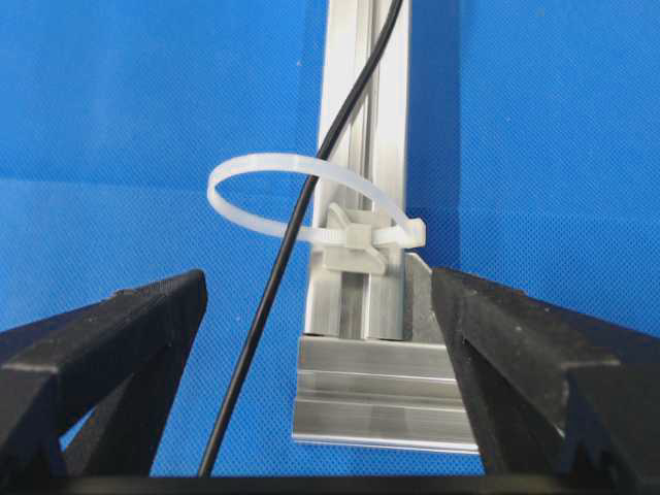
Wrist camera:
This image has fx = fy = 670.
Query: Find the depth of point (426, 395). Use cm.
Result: 20.1 cm
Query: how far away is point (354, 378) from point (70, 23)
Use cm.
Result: 19.3 cm
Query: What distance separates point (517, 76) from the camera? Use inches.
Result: 10.6 in
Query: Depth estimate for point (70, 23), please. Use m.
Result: 0.279 m
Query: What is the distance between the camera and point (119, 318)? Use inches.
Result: 4.1 in
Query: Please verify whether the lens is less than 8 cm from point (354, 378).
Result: no
